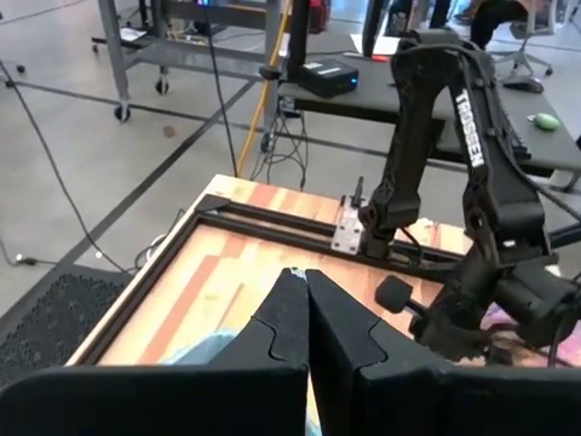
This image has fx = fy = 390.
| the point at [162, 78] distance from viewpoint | 3.50 m |
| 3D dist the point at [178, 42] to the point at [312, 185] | 1.84 m |
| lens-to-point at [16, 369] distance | 0.82 m |
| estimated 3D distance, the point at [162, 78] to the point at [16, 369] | 3.17 m |
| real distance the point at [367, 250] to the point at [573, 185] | 2.46 m |
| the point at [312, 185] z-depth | 2.50 m |
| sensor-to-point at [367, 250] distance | 0.77 m |
